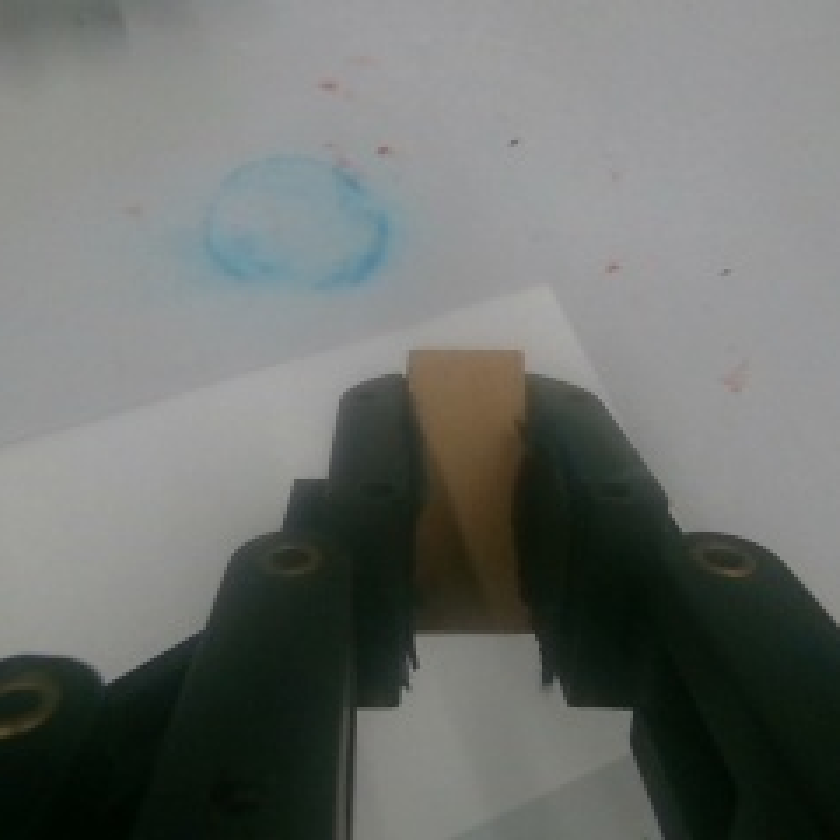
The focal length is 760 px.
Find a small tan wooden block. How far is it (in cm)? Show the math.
Pixel: (467, 383)
Edge pixels: (465, 350), (473, 626)
Span in pixels = √((473 - 465)² + (626 - 350)²) = 276 px
Actual span ≈ 3.6 cm
Depth = focal length · actual span / span in pixels = 760 · 3.6 / 276 = 9.9 cm
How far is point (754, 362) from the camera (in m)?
0.197
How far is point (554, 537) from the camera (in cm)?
8.4
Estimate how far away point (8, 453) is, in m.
0.167
